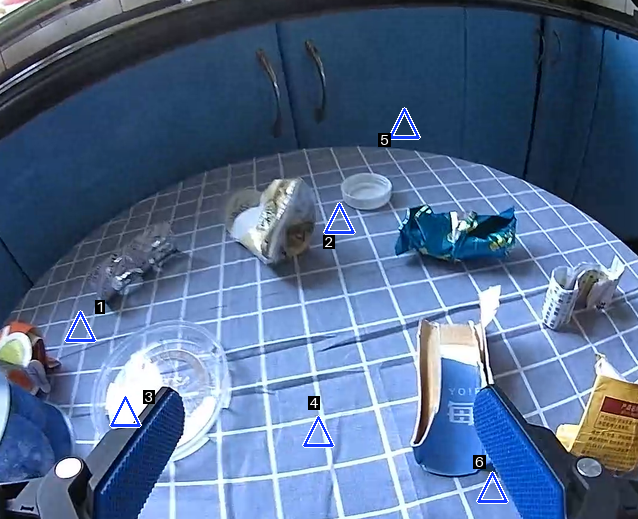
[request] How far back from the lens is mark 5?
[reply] 22.0 in
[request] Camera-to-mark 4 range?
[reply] 6.3 in
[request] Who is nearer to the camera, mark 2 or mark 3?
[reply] Mark 3
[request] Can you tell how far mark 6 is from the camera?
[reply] 5.0 in
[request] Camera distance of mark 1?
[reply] 9.2 in
